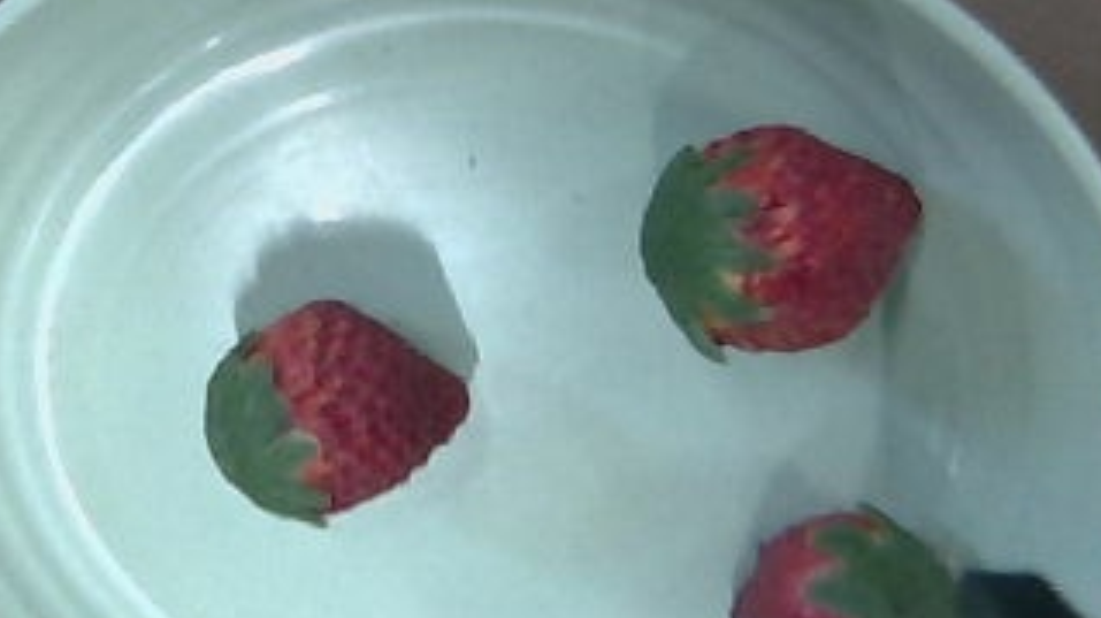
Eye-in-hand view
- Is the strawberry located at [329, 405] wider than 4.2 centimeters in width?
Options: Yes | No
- No
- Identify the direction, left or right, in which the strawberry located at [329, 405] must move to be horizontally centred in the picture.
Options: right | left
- right
